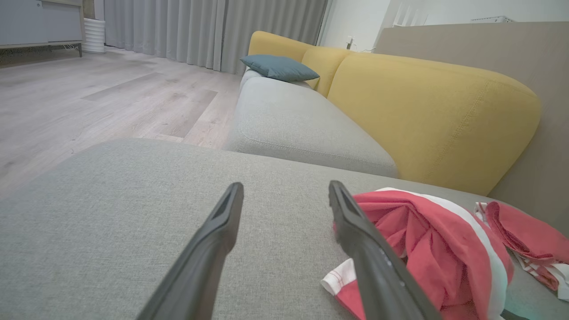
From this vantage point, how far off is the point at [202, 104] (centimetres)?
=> Estimated at 177.7 cm.
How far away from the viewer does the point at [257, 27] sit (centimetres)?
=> Approximately 319.2 cm.
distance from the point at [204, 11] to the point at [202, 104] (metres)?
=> I get 2.144 m.
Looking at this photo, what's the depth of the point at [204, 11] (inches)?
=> It's roughly 118.1 in from the lens.
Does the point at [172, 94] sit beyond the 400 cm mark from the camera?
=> Nope
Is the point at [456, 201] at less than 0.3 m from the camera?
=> Nope
